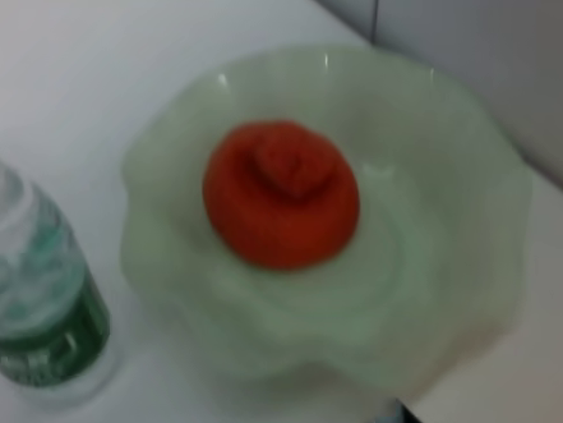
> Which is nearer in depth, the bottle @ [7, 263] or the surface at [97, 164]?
bottle @ [7, 263]
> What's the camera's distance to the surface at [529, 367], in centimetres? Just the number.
41.5
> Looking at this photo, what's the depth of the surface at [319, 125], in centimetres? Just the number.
48.0
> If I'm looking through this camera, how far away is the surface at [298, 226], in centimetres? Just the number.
42.3
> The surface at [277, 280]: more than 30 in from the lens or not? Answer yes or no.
no
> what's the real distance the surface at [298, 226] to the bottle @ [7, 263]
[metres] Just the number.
0.163
